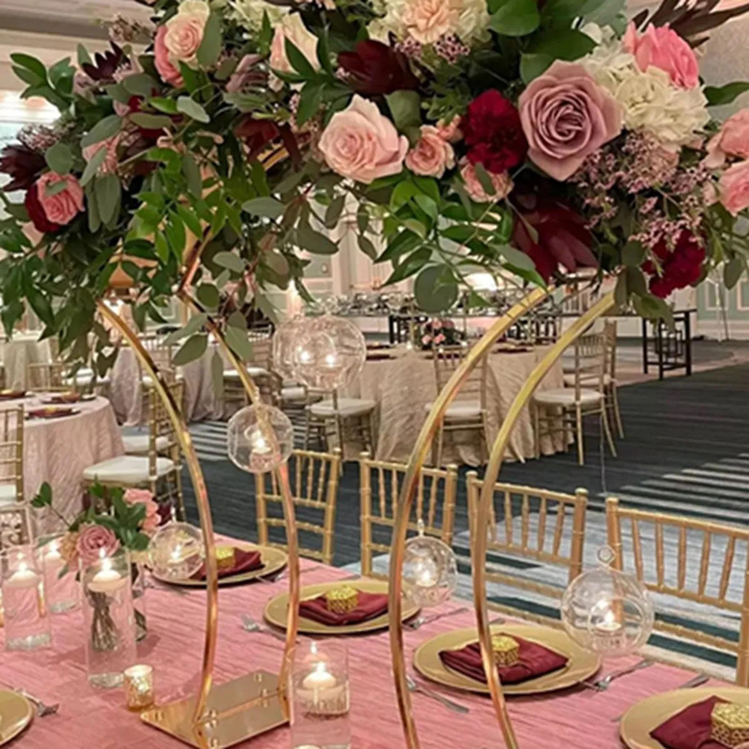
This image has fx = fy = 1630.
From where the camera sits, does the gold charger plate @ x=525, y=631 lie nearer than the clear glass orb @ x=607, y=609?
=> No.
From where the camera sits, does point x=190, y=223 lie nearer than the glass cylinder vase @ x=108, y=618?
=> Yes.
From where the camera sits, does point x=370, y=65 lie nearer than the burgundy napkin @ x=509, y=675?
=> Yes.
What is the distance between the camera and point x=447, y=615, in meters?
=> Approximately 3.08 m.
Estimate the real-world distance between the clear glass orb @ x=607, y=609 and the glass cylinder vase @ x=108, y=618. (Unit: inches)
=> About 35 in apart.
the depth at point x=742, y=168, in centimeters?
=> I'd estimate 198 cm.
